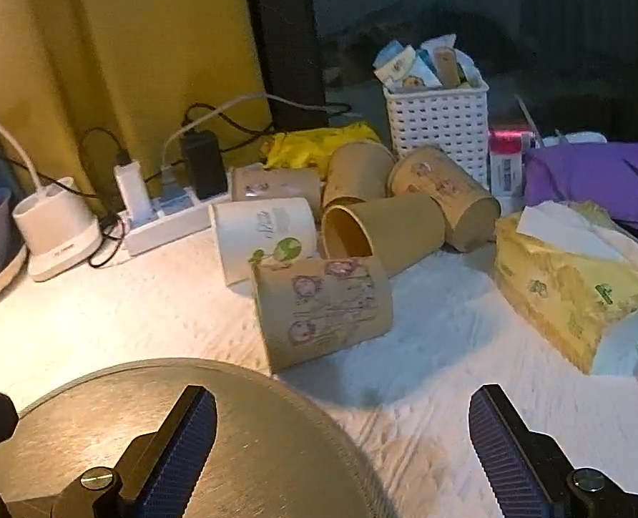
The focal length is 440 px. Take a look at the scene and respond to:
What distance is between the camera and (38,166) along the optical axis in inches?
17.68

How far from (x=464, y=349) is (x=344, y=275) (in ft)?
0.304

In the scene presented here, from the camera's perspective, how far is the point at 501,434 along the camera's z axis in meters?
0.089

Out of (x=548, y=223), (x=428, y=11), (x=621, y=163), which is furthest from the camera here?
(x=428, y=11)

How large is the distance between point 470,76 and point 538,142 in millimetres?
99

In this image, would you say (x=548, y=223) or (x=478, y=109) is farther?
(x=478, y=109)

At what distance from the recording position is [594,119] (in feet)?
2.325

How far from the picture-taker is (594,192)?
34.5 cm

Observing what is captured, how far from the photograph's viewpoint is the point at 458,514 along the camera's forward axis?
0.604 ft

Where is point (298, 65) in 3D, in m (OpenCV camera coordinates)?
(-0.026, -0.231, 0.493)

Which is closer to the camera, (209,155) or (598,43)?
(209,155)

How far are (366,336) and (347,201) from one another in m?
0.136

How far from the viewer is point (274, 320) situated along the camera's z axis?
0.250m

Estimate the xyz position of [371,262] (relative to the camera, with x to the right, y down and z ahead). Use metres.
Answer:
(0.033, 0.002, 0.280)

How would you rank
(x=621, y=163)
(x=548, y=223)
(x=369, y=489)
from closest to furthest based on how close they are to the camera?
(x=369, y=489) < (x=548, y=223) < (x=621, y=163)

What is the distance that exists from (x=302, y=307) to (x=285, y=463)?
3.54 inches

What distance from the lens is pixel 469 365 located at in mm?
261

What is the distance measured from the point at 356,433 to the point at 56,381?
0.809 feet

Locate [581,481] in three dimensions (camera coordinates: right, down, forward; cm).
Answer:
(5.1, 4.3, 6.7)

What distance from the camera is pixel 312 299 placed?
0.258 m

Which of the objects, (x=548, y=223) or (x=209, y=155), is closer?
(x=548, y=223)

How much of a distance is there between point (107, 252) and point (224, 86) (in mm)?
226

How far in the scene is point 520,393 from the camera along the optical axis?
0.235 meters
